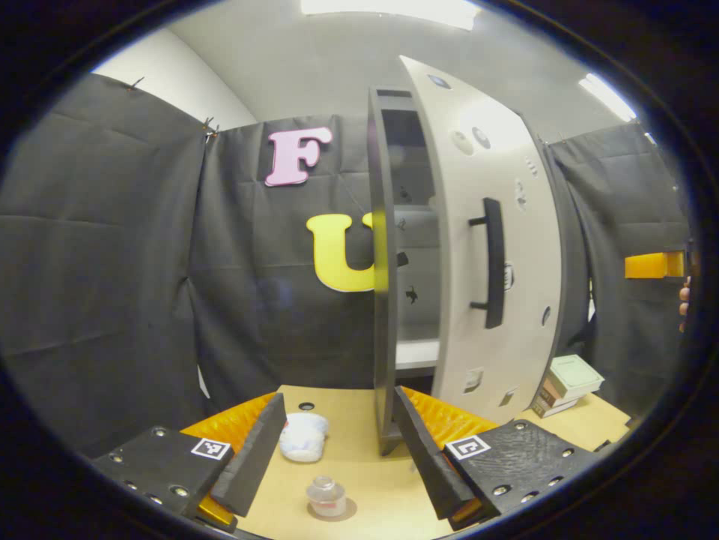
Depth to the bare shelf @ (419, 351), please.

0.470 meters

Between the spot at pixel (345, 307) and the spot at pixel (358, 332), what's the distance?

0.120 meters

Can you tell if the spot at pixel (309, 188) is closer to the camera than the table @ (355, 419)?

Nope

